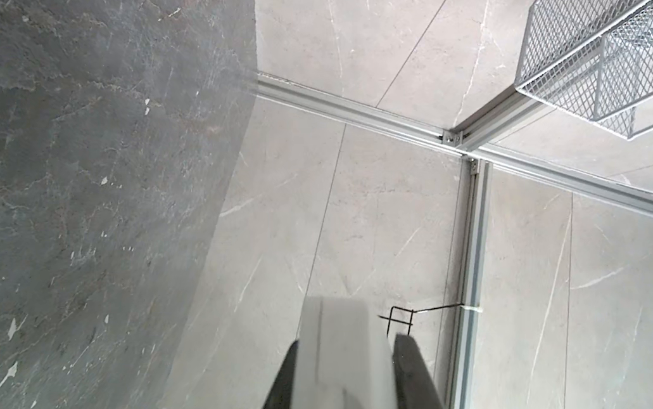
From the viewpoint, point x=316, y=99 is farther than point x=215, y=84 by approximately 38.6 centimeters.
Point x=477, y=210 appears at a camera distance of 82.7 centimeters.
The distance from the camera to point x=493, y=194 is 86.0 centimeters.
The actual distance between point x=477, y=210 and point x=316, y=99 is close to 37.4 centimeters.
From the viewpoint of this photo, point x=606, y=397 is 84.3 centimeters away.
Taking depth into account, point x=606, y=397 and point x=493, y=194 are 40.3 centimeters apart.
